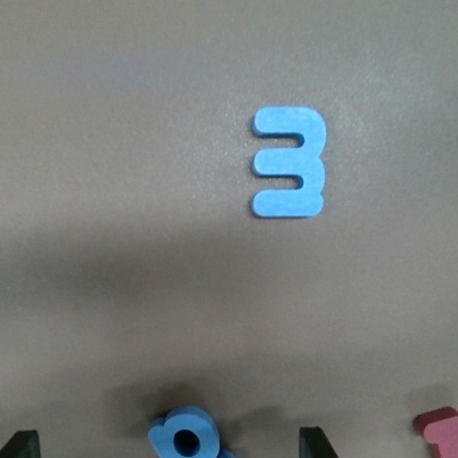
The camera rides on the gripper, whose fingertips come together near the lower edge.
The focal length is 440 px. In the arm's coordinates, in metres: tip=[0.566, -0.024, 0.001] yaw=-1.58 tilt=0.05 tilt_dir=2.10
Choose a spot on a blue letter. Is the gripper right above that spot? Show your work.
Blue letter: at (190, 449)
Going straight down, the gripper lands at: (170, 435)
Gap right in the image ~ 0.007 m
Gap up in the image ~ -0.006 m
Image right, in the arm's axes = (cos(yaw), sin(yaw)) = (cos(-1.58), sin(-1.58)) = (-0.009, -1.000)
Image up, in the arm's axes = (-sin(yaw), cos(yaw)) = (1.000, -0.009)
Move = gap right * image right + gap up * image up = 0.007 * (-0.009, -1.000) + (-0.006) * (1.000, -0.009) = (-0.006, -0.007) m
New position = tip + move = (0.566, -0.024) + (-0.006, -0.007) = (0.560, -0.031) m
Distance to move = sqrt((-0.006)**2 + (-0.007)**2) = 0.009 m
Lined up (within 0.02 m)? 0.009 < 0.02, so yes
